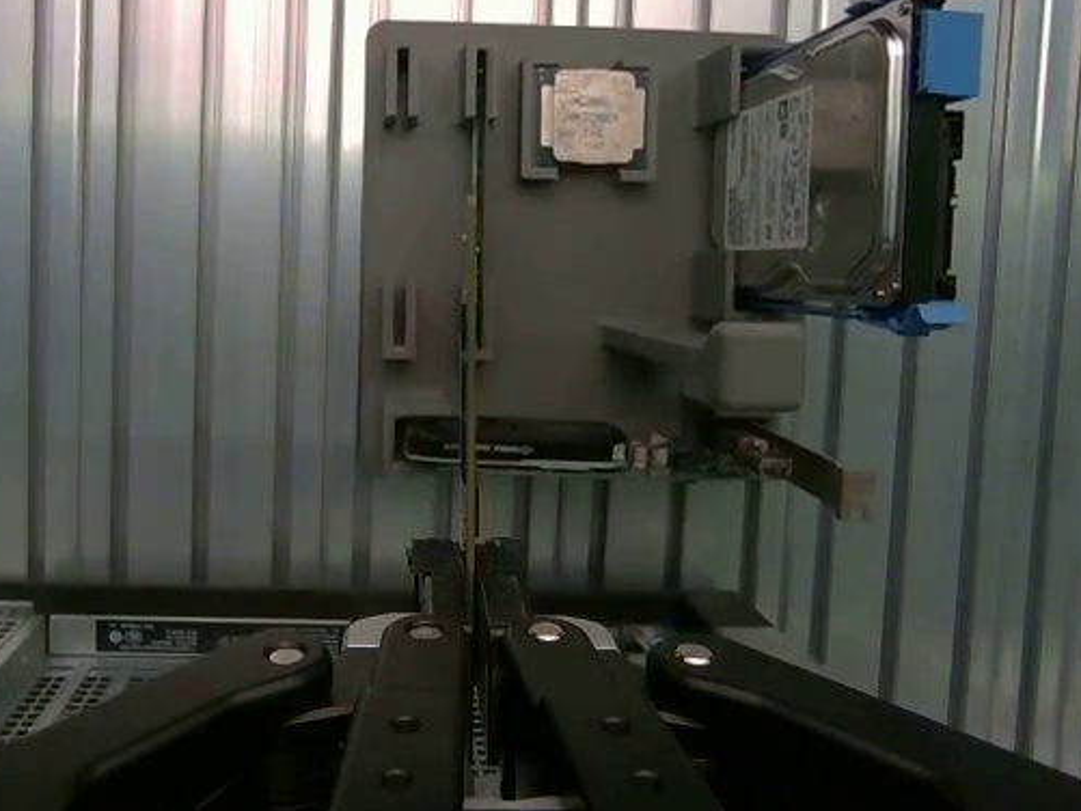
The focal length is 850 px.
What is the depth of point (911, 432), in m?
0.437
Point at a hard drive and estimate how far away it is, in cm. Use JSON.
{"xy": [836, 214], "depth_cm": 30.2}
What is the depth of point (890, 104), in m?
0.273
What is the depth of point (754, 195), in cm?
36.3
